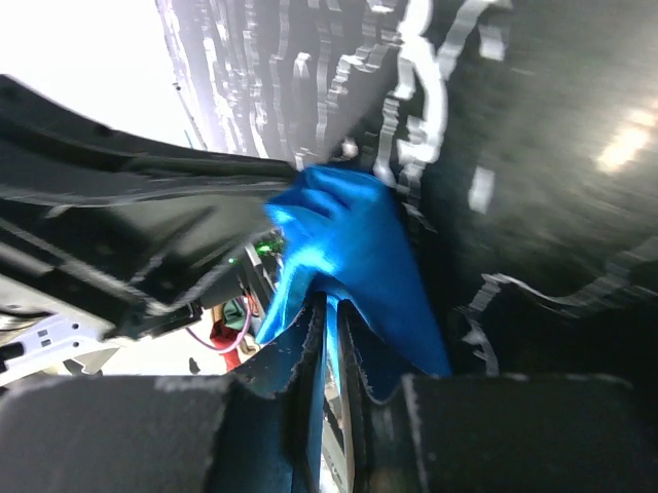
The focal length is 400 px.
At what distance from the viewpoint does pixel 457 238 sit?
98mm

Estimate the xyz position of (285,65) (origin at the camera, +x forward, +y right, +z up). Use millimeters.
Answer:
(160, -19, 74)

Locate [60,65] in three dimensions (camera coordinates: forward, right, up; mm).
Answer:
(501, -344, 234)

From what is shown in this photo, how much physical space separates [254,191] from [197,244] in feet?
0.118

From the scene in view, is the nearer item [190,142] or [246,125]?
[246,125]

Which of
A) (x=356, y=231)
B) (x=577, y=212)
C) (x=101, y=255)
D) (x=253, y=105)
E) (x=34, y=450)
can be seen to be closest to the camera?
(x=34, y=450)

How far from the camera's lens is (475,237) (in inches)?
3.63

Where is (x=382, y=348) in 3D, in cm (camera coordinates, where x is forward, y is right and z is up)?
(9.3, 1.1, -2.3)

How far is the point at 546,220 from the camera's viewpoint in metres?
0.072

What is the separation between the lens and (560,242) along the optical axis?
71 mm

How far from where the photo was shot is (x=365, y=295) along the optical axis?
11.4 cm

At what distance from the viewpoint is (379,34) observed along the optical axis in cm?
9.7

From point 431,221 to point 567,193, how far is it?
1.64 inches

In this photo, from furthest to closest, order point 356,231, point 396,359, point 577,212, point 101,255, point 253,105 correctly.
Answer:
point 253,105 → point 101,255 → point 356,231 → point 396,359 → point 577,212

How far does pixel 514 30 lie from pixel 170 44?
483mm

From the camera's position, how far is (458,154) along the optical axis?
3.44 inches

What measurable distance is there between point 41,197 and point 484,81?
0.138m

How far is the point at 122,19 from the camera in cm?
48.8

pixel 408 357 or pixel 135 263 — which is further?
pixel 135 263

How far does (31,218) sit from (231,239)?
0.229 ft

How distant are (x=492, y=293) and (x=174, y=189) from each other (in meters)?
0.114

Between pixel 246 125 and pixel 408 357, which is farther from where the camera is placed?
pixel 246 125

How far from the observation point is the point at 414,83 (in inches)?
3.63
